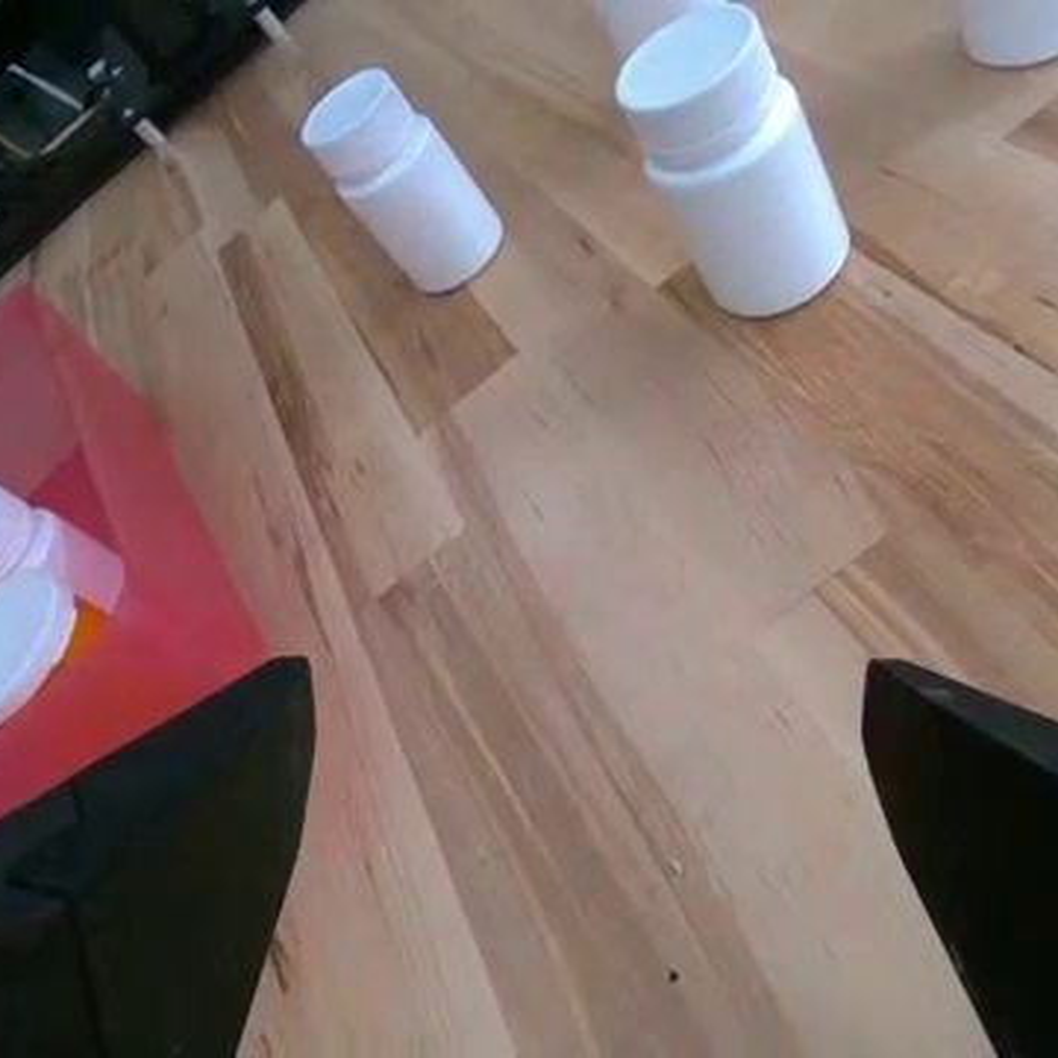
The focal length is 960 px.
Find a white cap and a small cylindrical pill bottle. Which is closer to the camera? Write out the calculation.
White cap: pixel (10, 642), depth ~ 24.7 cm
Small cylindrical pill bottle: pixel (709, 101), depth ~ 21.3 cm
Comparison: 21.3 < 24.7
Closer to the camera: small cylindrical pill bottle
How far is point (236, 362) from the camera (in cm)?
41.3
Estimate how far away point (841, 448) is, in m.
0.23
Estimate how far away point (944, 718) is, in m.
0.09
